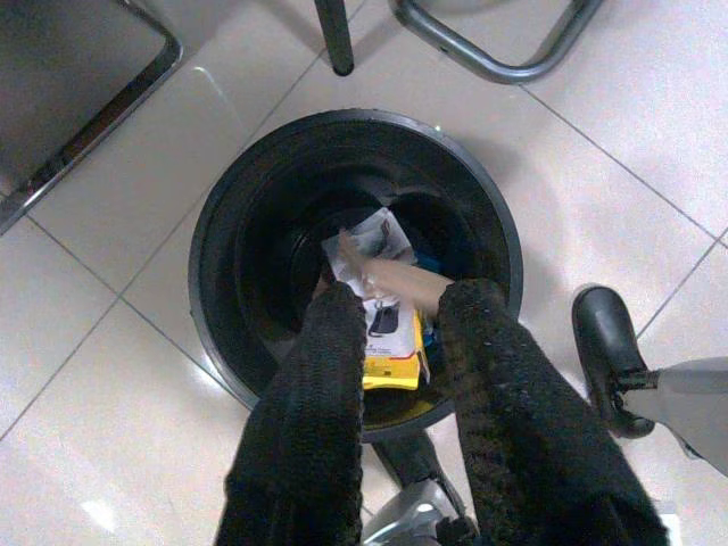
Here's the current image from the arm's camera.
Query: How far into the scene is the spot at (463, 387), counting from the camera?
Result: Roughly 7.9cm.
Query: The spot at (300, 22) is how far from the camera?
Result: Its depth is about 63.6cm.
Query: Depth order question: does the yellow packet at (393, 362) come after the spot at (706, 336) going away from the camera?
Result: No.
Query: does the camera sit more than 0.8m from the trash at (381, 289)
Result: No.
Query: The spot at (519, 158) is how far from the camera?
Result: About 61.9cm from the camera.
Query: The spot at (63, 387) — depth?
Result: Its depth is about 62.2cm.
